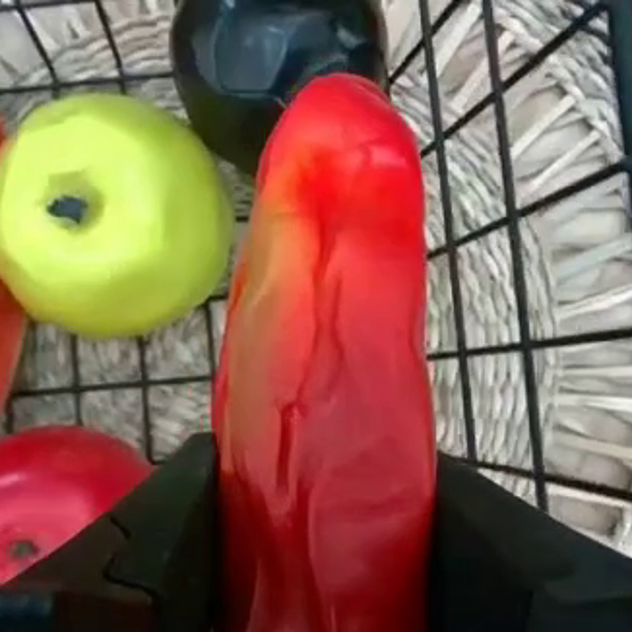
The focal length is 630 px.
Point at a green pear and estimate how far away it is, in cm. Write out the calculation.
Location: (107, 216)
Endpoints: (66, 98), (143, 331)
Size in the image = sqrt((143 - 66)**2 + (331 - 98)**2) = 245 px
Physical size ~ 6.8 cm
Distance = focal length * physical size / size in the image = 630 * 6.8 / 245 = 17.5 cm
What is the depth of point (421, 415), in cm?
8.2
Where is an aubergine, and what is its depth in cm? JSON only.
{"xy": [254, 47], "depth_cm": 16.5}
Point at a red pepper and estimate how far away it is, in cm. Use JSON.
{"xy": [322, 408], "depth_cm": 8.0}
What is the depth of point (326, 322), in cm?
8.2
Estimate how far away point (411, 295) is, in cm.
8.5
